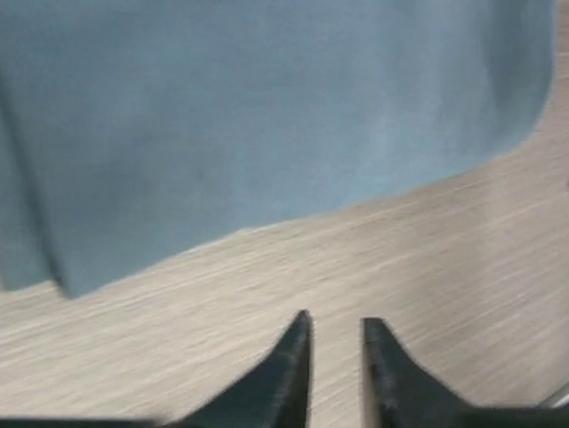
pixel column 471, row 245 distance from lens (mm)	344
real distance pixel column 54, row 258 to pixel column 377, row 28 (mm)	140
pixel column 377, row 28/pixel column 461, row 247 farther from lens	pixel column 461, row 247
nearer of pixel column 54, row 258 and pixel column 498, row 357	pixel column 54, row 258
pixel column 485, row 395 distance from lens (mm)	410
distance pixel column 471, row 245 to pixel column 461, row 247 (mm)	10
